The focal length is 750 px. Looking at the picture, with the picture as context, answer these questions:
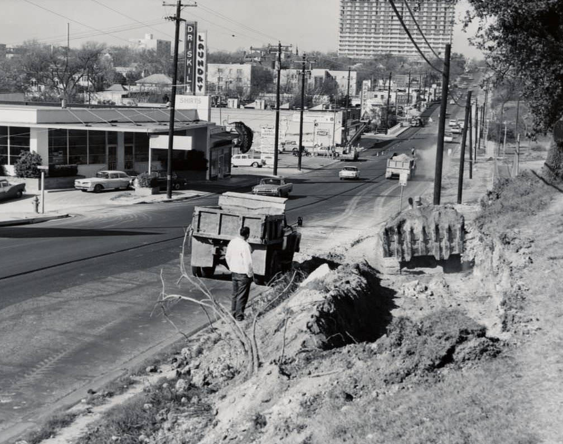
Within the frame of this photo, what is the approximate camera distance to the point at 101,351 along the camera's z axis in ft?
39.5

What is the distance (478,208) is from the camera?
31147 mm

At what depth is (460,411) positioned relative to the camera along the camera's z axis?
6.86m

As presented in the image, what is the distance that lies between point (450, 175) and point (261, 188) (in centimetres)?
2720

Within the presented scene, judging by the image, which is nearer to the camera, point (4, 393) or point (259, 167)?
point (4, 393)

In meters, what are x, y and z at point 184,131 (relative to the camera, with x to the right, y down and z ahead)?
(-7.02, -6.53, 53.81)

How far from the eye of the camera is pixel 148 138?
176ft

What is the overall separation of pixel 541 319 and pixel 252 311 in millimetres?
6399

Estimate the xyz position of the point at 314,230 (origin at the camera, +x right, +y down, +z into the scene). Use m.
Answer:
(1.30, 0.31, 29.89)

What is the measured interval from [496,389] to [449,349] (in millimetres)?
1150

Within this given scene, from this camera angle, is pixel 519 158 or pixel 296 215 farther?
pixel 519 158

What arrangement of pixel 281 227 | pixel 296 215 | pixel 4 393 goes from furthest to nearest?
pixel 296 215 → pixel 281 227 → pixel 4 393

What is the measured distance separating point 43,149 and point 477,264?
34.1 metres

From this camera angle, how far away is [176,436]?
8271mm

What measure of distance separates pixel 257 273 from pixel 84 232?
1257 cm

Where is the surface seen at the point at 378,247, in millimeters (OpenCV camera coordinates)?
(2655, 692, 20913)

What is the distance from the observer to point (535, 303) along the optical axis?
1058 centimetres

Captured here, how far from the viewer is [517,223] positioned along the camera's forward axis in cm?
2023

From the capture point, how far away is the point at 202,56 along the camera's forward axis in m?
62.2

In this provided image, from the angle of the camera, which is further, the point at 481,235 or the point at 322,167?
the point at 322,167

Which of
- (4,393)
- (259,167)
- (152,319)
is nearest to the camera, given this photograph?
(4,393)

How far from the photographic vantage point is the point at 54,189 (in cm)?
4557

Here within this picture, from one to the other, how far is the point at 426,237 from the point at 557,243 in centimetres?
322
